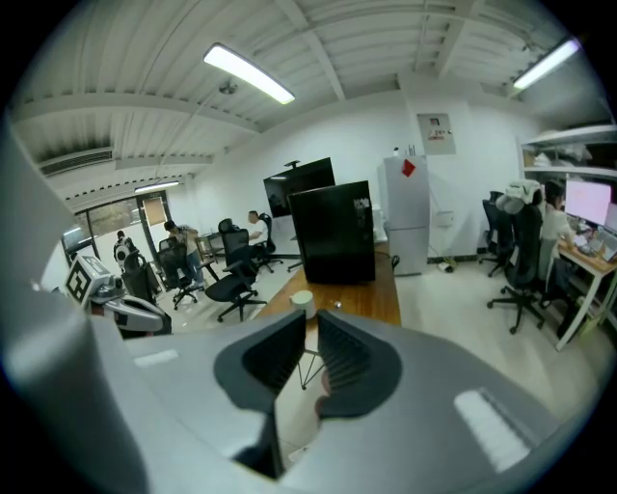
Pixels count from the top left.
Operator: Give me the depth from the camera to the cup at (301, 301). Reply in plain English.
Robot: The cup at (301, 301) is at a depth of 0.52m.
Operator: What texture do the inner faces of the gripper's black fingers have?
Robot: Ridged
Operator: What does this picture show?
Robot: A wide-angle view from a gripper in a white-walled office, with a wooden table holding a large black screen ahead and people and black office chairs around the room.
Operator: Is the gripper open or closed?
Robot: Slightly open
